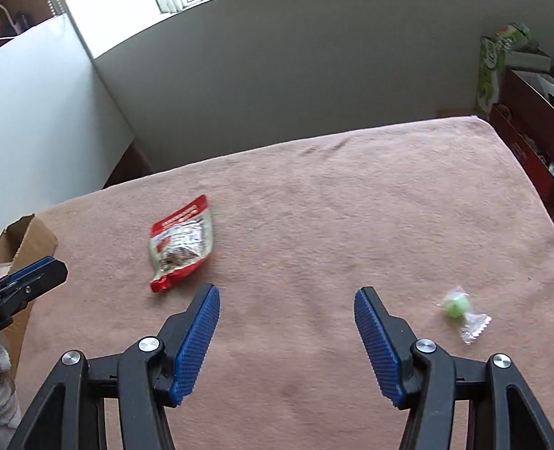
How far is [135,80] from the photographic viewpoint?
671 mm

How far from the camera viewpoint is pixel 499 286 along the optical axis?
155mm

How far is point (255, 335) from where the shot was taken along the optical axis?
0.195 m

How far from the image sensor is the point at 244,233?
260mm

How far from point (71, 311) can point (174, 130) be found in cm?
69.1

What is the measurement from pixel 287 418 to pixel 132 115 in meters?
0.914

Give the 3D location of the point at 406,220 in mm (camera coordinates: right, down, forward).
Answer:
(109, -4, 219)

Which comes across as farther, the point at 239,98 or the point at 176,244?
the point at 239,98

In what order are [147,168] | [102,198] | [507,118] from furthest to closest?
1. [147,168]
2. [507,118]
3. [102,198]

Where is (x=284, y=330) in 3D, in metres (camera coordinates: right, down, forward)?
(0.005, 0.077, 0.192)

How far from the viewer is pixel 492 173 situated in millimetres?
216

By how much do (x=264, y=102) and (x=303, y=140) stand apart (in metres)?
0.478

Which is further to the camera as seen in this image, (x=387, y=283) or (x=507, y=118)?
(x=507, y=118)

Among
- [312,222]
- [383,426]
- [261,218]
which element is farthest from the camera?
[261,218]

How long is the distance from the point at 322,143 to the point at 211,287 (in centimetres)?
24.2

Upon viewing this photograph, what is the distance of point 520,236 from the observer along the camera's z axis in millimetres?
169

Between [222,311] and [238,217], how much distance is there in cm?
9.7

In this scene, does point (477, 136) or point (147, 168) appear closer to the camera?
point (477, 136)

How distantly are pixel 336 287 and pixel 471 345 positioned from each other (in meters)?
0.110

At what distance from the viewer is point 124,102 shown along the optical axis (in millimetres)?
729

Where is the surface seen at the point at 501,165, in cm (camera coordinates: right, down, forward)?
(23.2, -6.0, 21.5)

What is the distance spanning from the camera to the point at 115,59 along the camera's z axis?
0.611 m

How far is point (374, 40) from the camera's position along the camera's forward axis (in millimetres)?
558
